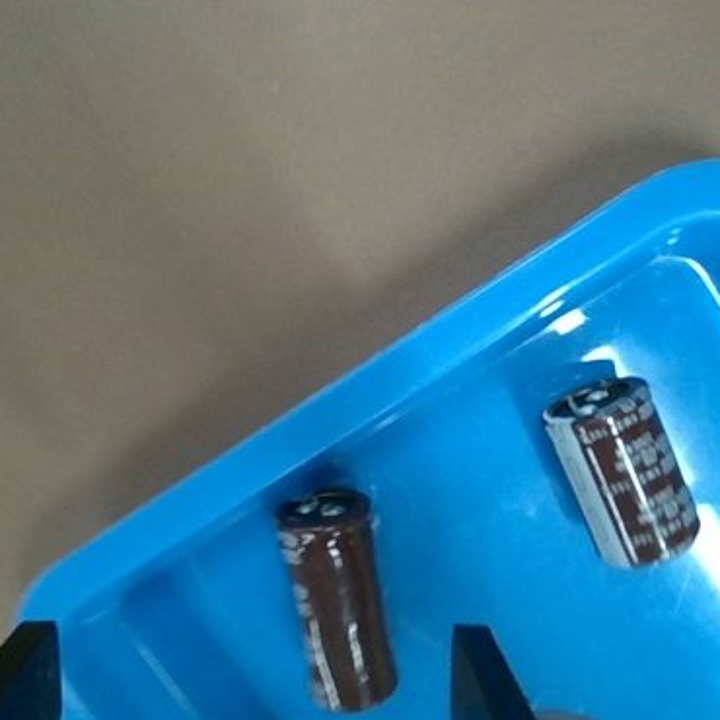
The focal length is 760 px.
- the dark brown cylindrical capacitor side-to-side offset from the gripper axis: right by 1.9 cm
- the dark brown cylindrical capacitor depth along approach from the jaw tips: 5.3 cm
